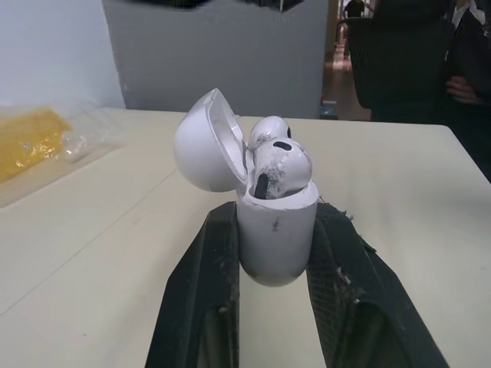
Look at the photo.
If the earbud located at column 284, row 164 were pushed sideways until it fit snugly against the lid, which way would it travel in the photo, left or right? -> left
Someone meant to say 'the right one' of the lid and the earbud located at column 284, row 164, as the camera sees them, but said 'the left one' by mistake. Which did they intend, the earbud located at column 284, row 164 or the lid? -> the earbud
